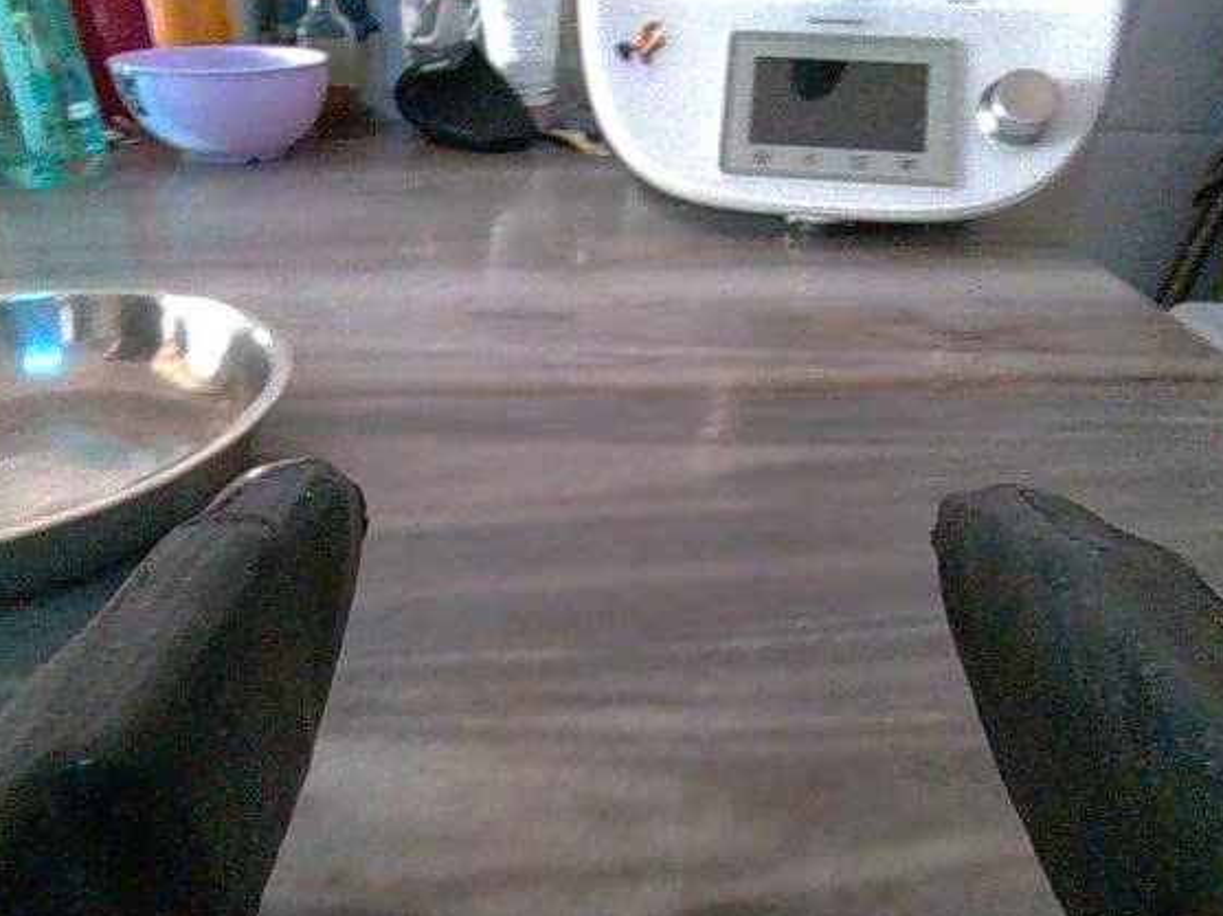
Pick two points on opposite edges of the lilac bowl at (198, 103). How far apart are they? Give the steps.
True size ≈ 12.4 cm
Opposite edges: (126, 103), (323, 103)
Size in pixels = 323 - 126 = 197 px
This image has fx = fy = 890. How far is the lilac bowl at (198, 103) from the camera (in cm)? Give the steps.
Depth = focal length * true size / size in pixels = 890 * 12.4 / 197 = 56.0 cm
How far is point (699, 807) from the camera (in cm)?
15.6
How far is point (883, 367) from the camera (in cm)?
32.7
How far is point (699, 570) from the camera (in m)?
0.215
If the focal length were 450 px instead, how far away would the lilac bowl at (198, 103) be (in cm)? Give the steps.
Depth = focal length * true size / size in pixels = 450 * 12.4 / 197 = 28.3 cm
